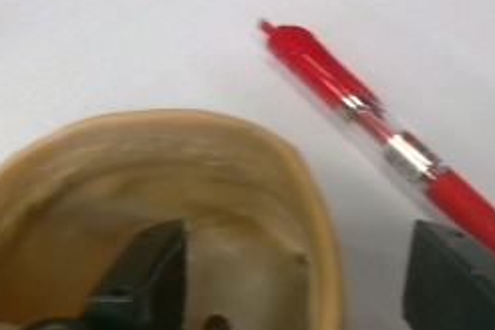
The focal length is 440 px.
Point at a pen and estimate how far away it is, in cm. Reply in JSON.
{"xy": [296, 47], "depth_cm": 16.9}
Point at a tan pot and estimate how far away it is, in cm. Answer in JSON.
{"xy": [133, 170], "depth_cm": 10.0}
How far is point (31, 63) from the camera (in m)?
0.21
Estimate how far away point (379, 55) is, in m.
0.17
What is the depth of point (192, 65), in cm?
18.8
